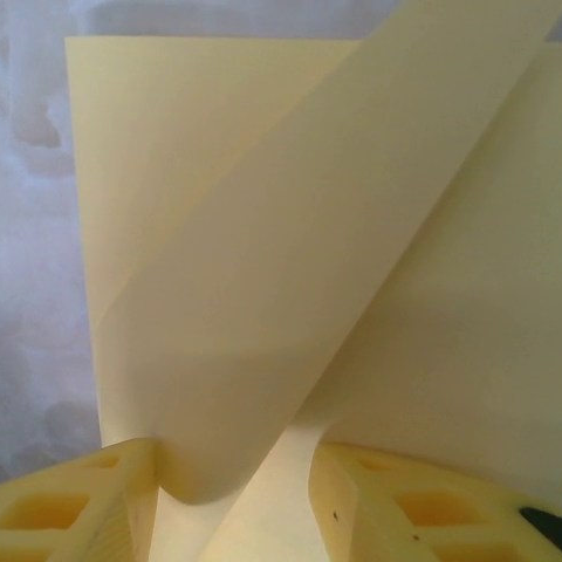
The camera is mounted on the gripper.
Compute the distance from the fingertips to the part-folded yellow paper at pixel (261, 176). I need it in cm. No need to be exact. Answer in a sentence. The part-folded yellow paper lies roughly 6 cm from the fingertips.
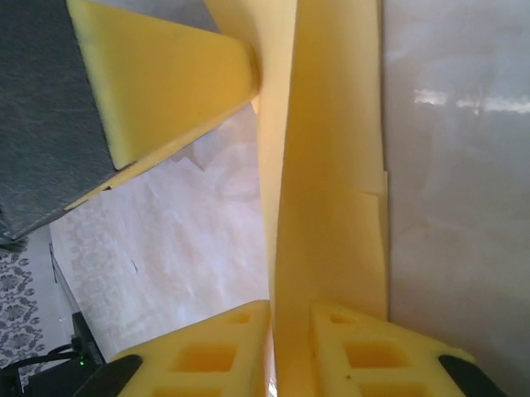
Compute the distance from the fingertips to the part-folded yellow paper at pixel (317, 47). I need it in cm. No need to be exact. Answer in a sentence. The part-folded yellow paper lies roughly 7 cm from the fingertips.
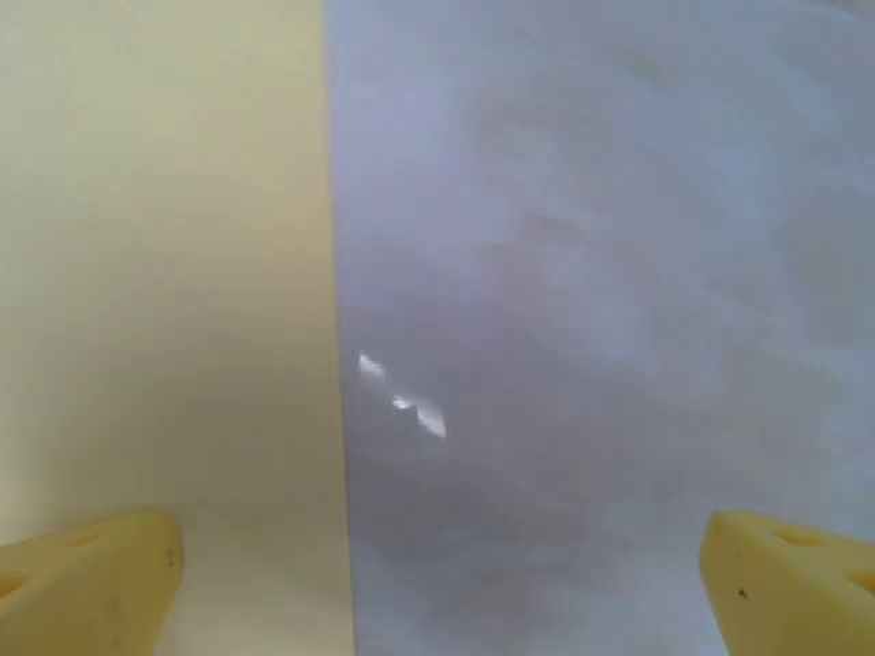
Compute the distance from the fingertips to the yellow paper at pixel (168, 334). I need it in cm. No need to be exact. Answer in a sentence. The yellow paper lies roughly 6 cm from the fingertips.
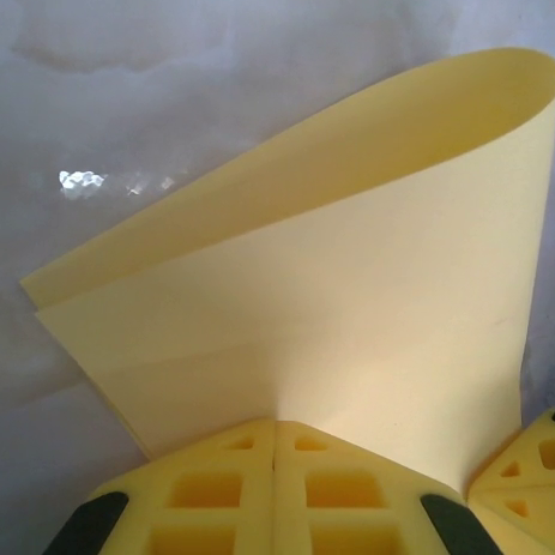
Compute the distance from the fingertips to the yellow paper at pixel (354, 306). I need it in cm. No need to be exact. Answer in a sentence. The yellow paper at pixel (354, 306) lies roughly 3 cm from the fingertips.
